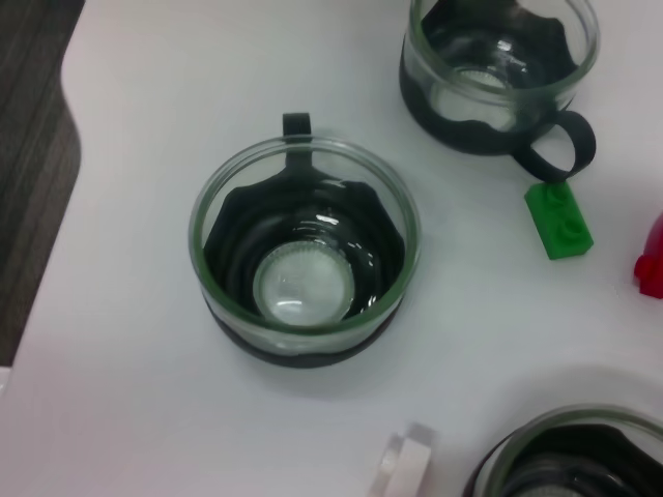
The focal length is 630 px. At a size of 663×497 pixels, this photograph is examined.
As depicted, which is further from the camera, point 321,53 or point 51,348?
point 321,53

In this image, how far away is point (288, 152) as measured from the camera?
224 mm

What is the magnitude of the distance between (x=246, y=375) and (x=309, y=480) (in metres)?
0.044

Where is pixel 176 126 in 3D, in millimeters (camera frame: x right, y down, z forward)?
(-72, -55, 279)

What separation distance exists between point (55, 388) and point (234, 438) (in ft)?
0.221

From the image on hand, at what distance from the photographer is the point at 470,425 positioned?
22.8cm

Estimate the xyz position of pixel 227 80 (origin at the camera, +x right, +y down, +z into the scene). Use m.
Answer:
(-0.051, -0.079, 0.291)

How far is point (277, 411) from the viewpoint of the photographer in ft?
0.745

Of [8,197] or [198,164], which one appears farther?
[8,197]

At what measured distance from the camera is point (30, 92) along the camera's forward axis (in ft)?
3.965

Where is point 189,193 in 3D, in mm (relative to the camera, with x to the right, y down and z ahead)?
(-63, -24, 265)

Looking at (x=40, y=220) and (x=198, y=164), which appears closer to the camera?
(x=198, y=164)

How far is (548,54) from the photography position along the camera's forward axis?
0.884 feet

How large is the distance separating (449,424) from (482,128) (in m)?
0.116

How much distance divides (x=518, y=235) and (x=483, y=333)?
0.155 feet

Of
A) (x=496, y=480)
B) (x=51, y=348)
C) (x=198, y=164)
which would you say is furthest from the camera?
(x=198, y=164)

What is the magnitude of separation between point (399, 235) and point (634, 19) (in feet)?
0.651

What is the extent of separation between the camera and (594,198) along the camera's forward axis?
0.895 feet

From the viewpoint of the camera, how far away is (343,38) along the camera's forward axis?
30.5 centimetres

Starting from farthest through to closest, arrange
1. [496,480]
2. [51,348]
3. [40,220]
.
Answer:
[40,220]
[51,348]
[496,480]

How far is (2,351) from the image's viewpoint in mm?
991

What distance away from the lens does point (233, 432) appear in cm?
22.3

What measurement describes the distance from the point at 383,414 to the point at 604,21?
0.229 meters
